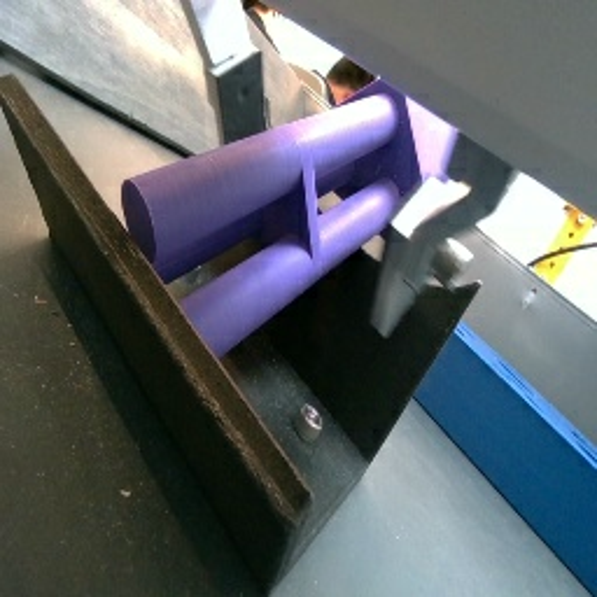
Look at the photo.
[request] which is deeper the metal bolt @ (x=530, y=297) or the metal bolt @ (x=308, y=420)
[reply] I'd go with the metal bolt @ (x=530, y=297).
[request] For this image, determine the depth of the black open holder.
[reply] Roughly 12.2 centimetres from the viewpoint.
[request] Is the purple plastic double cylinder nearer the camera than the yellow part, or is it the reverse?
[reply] Pretty sure it's the purple plastic double cylinder.
